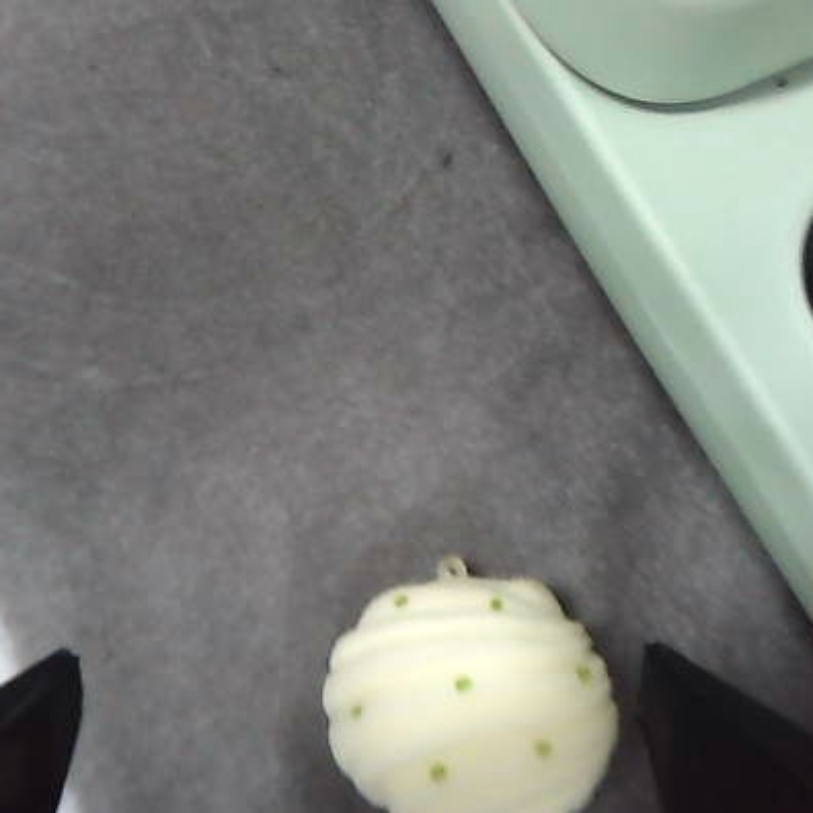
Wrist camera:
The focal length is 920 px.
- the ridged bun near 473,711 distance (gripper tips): 0.052 m
